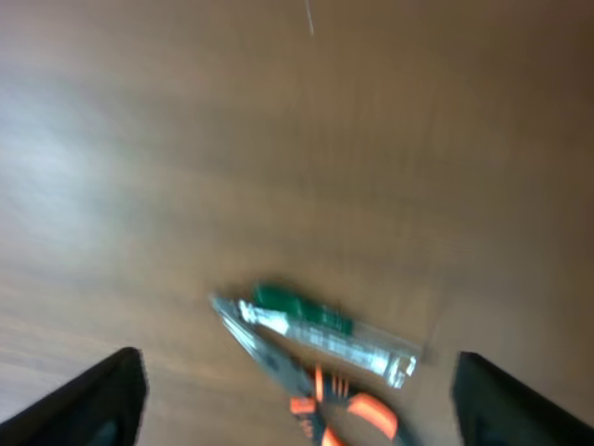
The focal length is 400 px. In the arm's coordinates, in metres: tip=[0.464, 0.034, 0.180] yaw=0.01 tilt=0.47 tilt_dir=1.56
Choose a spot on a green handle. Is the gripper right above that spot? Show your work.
Green handle: at (275, 297)
Going straight down, the gripper lands at: (296, 281)
Gap right in the image ≈ -0.014 m
Gap up in the image ≈ -0.011 m
Image right, in the arm's axes = (cos(yaw), sin(yaw)) = (cos(0.01), sin(0.01)) = (1.000, 0.010)
Image up, in the arm's axes = (-sin(yaw), cos(yaw)) = (-0.010, 1.000)
Move = gap right · image right + gap up · image up = -0.014 · (1.000, 0.010) + (-0.011) · (-0.010, 1.000) = (-0.014, -0.011) m
New position = tip + move = (0.464, 0.034) + (-0.014, -0.011) = (0.450, 0.023) m
Length of the move = √((-0.014)² + (-0.011)²) = 0.018 m
Lined up (within 0.02 m)? 0.018 < 0.02, so yes
